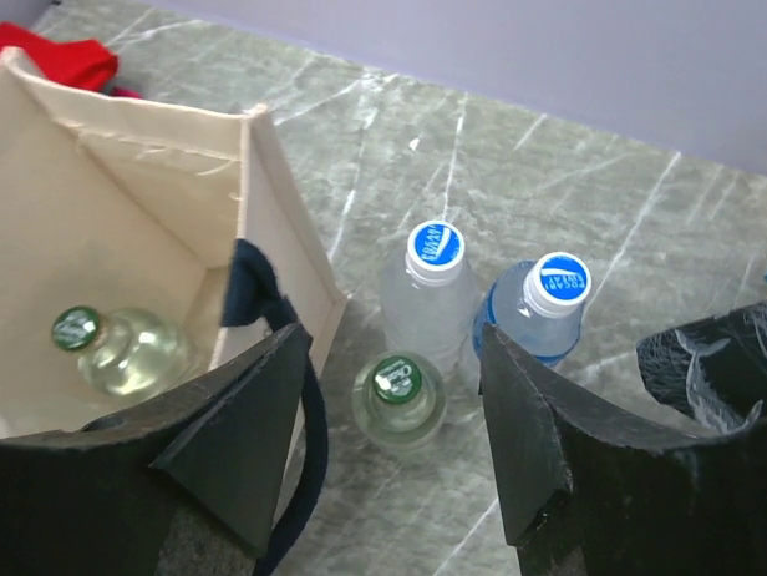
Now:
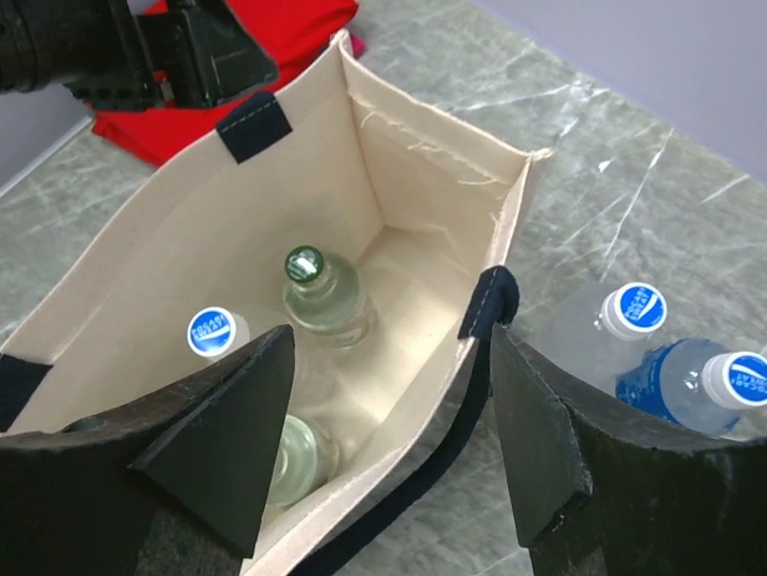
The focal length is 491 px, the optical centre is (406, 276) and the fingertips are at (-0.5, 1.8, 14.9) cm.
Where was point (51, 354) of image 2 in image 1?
out of view
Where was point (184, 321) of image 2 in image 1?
out of view
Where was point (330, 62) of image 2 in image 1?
[4, 87]
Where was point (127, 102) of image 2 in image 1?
out of view
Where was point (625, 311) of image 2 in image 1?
[421, 253]
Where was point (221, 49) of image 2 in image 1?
out of view
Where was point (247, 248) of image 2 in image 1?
[5, 335]
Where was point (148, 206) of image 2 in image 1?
out of view
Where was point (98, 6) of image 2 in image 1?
out of view
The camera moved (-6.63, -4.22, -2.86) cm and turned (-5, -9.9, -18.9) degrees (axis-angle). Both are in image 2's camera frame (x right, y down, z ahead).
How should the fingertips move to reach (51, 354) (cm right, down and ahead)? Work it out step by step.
In image 1: out of view, so can't triangulate
Depth by eye ≈ 24.8 cm
Right of the camera ≈ -18.2 cm
Down from the camera ≈ 4.0 cm
From the fingertips = (right, down, depth) − fingertips = (-18.2, 4.0, 24.8) − (-0.5, 1.8, 14.9) = (-17.7, 2.2, 9.9) cm
Would closing now pinch that exact spot? no
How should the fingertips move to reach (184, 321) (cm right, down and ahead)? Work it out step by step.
In image 1: out of view, so can't triangulate
Depth by eye ≈ 32.9 cm
Right of the camera = (x − centre x) × depth / focal length = (184 − 406) × 32.9 / 491 = -14.9 cm
Down from the camera = (y − centre y) × depth / focal length = (321 − 276) × 32.9 / 491 = 3.0 cm
From the fingertips = (right, down, depth) − fingertips = (-14.9, 3.0, 32.9) − (-0.5, 1.8, 14.9) = (-14.4, 1.2, 18.0) cm
Would closing now pinch that exact spot? no
